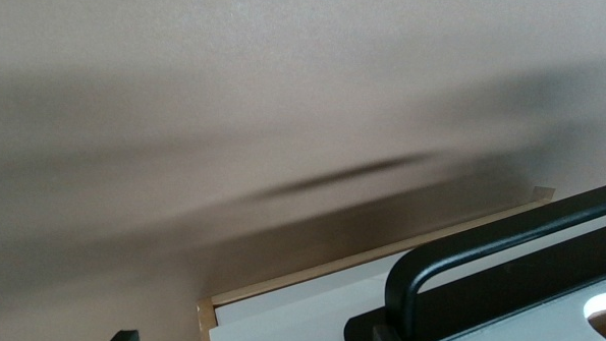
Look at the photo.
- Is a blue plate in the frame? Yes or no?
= No.
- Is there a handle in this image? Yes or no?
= Yes.
